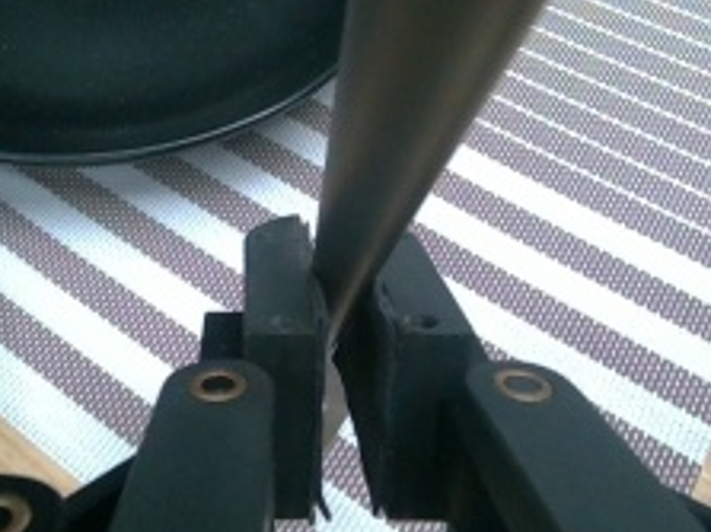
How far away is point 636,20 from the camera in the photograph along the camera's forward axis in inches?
10.36

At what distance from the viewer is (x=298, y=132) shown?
0.23 metres

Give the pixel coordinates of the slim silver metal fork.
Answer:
(451, 11)

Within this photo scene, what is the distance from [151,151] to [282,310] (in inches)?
4.78

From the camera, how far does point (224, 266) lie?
202mm

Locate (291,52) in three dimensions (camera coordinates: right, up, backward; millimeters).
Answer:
(-21, 70, -224)

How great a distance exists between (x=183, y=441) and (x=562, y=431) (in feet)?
0.11

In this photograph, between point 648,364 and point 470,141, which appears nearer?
point 648,364

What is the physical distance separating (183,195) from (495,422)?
0.16 metres

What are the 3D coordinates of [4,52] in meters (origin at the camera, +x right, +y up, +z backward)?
(-0.121, 0.074, -0.223)

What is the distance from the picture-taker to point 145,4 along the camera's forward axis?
23.8 cm

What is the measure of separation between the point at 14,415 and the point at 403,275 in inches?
5.32

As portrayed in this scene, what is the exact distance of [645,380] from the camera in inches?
7.79

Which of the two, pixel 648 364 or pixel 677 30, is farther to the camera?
pixel 677 30

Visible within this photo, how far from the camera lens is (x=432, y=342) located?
0.253ft

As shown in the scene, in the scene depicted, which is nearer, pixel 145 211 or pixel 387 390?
pixel 387 390

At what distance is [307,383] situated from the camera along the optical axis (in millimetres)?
77

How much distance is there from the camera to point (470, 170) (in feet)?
0.74
